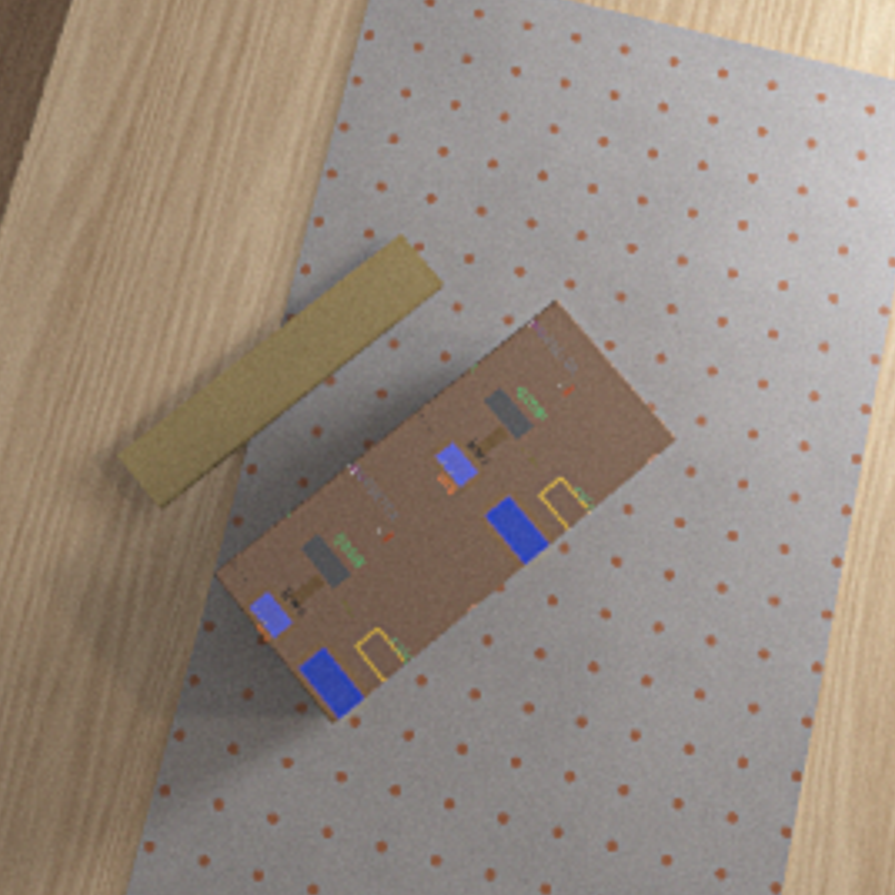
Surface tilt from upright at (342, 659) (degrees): 90
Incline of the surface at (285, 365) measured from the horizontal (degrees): 0
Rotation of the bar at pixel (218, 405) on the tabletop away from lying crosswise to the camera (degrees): 40
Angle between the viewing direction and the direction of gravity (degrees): 11
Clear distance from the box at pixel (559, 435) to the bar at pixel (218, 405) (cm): 3.8
